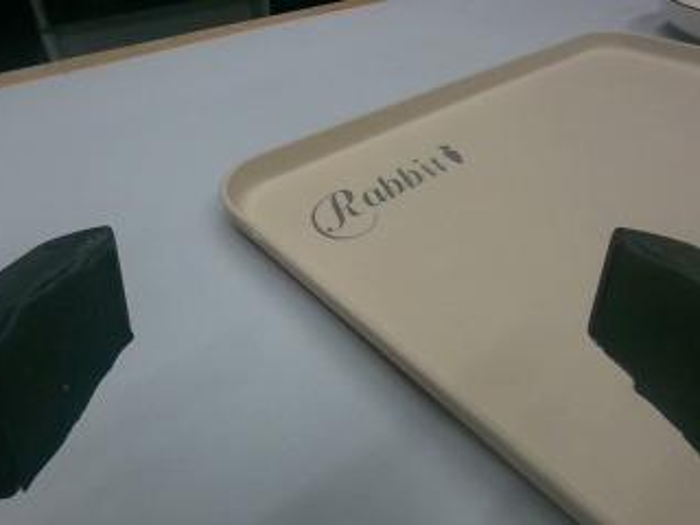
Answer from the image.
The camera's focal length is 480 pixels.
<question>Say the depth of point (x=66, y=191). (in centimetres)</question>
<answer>21.8 cm.</answer>
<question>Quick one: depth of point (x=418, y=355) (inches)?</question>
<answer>6.0 in.</answer>
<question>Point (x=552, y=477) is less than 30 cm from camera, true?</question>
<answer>Yes.</answer>
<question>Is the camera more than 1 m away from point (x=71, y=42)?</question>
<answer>Yes.</answer>
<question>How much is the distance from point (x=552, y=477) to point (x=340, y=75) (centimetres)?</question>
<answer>30.6 cm.</answer>
